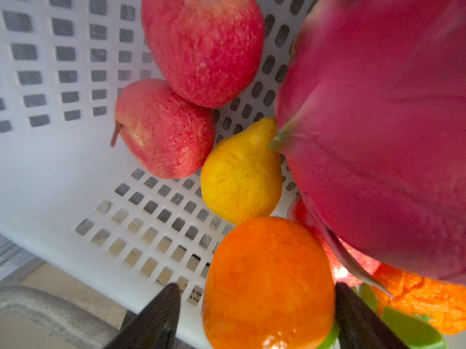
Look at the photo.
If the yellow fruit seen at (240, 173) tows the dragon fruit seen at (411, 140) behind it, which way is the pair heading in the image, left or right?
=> left
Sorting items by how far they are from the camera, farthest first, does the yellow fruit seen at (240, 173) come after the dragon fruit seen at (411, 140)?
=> no
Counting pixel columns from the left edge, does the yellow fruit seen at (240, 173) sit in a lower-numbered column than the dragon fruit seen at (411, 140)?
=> yes
